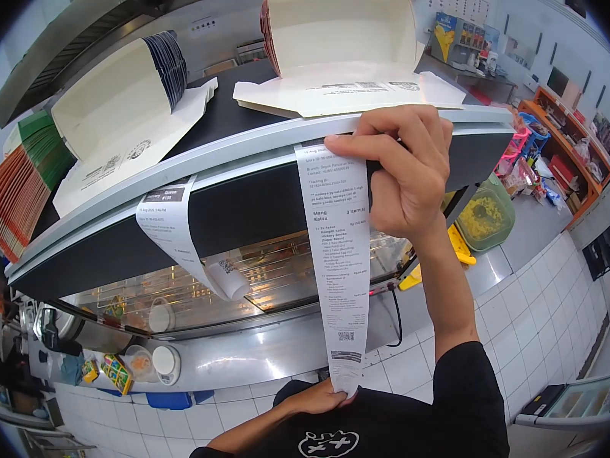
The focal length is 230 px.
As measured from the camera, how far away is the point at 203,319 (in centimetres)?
69.8

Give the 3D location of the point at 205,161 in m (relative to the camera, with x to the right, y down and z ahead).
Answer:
(-0.081, -0.055, 0.171)

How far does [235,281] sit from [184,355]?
2.226ft

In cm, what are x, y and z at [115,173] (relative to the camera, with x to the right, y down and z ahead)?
(-22.5, -6.8, 20.4)

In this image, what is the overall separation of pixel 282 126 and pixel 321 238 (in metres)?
0.10

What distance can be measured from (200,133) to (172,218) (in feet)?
0.36

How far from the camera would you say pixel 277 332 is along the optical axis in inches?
27.21

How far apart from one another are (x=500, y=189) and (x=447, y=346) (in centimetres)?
89.9

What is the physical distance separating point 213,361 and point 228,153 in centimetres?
75.6

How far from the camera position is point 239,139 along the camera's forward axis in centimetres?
16.9

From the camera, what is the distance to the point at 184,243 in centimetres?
17.9

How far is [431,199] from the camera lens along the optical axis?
6.07 inches

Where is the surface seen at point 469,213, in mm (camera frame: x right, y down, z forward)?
(700, -69, 812)

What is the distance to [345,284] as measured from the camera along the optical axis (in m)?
0.23

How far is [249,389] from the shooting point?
4.341ft

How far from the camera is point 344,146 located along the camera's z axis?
0.534 ft

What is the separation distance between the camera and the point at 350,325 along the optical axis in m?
0.27
